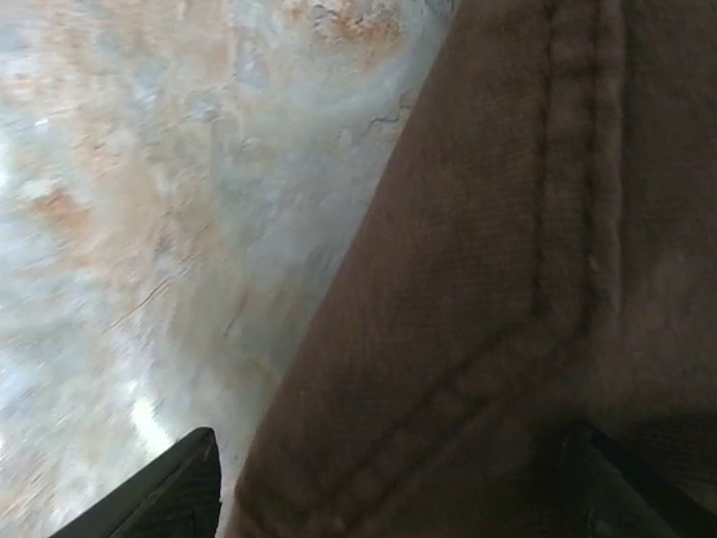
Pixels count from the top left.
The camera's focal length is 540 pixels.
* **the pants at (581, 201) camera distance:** 9 cm.
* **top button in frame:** No.
